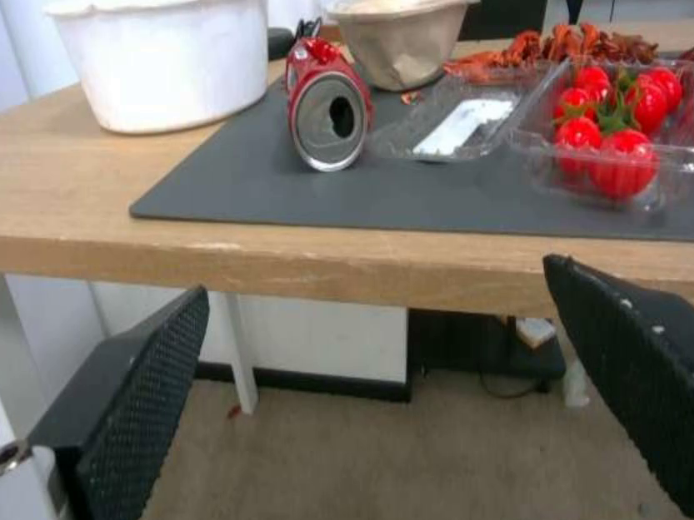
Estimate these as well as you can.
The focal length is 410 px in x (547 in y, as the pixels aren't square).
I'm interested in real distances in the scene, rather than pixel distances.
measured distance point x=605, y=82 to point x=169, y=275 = 336mm.
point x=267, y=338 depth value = 1185mm.
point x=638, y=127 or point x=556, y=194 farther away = Point x=638, y=127.
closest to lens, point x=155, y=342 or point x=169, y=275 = Point x=155, y=342.
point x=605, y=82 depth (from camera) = 316mm.
